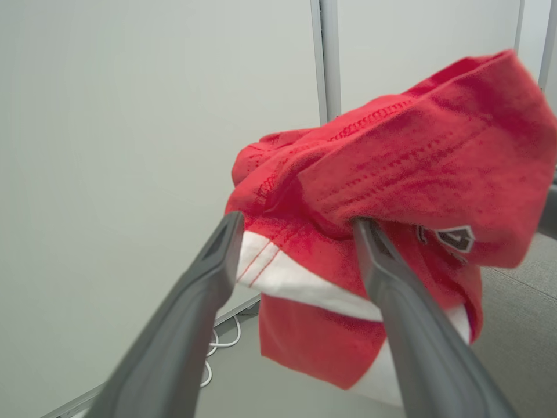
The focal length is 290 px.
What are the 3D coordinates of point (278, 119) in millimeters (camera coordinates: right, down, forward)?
(0, -214, 672)

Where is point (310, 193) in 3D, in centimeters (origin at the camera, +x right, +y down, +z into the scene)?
(1.2, -0.6, 10.9)

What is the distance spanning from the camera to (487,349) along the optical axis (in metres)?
0.398

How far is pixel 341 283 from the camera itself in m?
0.110

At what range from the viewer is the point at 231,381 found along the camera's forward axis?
26.49 inches

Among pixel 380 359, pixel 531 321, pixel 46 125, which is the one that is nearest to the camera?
pixel 380 359

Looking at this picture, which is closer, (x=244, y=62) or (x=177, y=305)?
(x=177, y=305)

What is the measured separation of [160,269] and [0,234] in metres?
0.269

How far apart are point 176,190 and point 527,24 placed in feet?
4.931

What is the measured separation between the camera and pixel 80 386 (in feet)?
2.092

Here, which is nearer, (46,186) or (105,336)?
(46,186)

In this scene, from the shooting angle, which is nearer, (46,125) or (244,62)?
(46,125)

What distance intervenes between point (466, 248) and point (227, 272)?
0.083m

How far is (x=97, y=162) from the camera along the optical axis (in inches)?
20.58

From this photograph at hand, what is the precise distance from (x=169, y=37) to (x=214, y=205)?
0.339 m

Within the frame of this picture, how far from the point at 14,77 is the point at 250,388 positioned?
28.30 inches

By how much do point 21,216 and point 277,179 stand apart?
56.7cm

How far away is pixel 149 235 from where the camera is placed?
0.610 m

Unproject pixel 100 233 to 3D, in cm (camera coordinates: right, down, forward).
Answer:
(-33.4, 4.6, 56.2)

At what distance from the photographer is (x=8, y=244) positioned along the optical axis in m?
0.496

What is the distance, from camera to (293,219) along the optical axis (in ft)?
0.405

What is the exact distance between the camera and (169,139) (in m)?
0.569

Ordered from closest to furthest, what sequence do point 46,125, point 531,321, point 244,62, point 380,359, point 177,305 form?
point 177,305
point 380,359
point 531,321
point 46,125
point 244,62
